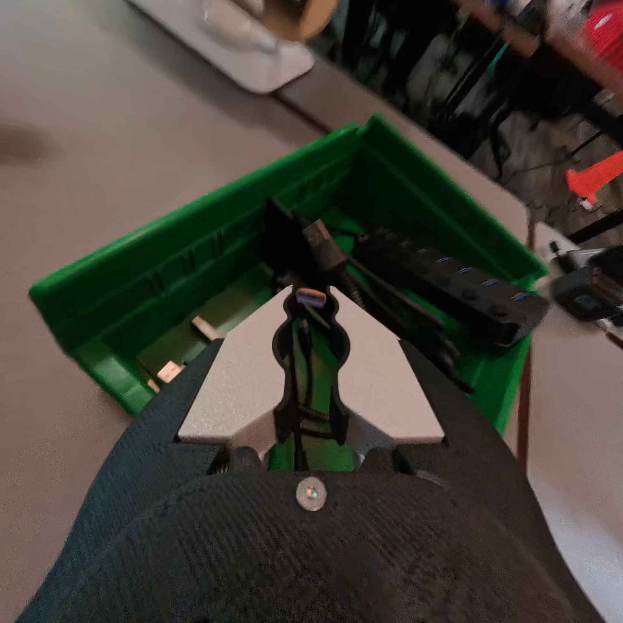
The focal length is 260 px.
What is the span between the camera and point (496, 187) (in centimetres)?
47.3

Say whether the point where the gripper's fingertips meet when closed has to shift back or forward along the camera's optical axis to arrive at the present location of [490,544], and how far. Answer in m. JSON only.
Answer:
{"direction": "back", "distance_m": 0.109}

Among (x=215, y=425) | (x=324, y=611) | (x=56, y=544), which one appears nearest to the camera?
(x=324, y=611)

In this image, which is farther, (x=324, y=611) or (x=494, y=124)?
(x=494, y=124)

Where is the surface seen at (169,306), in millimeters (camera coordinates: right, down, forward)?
(-98, -3, 181)

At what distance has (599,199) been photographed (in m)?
2.551

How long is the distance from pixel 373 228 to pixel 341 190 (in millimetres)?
56

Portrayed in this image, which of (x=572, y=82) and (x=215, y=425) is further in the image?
(x=572, y=82)

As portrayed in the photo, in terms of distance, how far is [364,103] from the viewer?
430 mm

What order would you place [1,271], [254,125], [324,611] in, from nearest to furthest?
[324,611]
[1,271]
[254,125]

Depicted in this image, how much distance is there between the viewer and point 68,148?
0.775 ft

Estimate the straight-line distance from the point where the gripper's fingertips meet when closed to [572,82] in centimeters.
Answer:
169.1

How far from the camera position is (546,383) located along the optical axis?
0.333 meters

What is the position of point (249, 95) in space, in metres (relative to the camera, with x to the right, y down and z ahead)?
(-0.081, -0.284, 0.344)

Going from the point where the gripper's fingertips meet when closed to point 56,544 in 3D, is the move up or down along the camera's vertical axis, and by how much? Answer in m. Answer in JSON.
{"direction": "down", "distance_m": 0.147}

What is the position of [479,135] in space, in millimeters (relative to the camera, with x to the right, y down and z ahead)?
(1067, -1116, 1657)

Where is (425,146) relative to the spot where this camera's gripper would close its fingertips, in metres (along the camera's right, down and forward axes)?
(0.193, -0.265, 0.291)

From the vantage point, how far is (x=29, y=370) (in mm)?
172

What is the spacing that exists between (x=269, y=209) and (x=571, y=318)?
49.3 cm

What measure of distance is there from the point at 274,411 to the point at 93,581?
0.040 m

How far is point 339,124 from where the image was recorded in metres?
0.386

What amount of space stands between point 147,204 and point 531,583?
308 mm

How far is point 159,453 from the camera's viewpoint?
6.0 cm

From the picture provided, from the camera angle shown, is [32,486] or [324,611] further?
[32,486]

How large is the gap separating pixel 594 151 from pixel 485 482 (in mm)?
4776

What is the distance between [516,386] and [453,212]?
0.536 ft

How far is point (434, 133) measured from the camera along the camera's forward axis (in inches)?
65.56
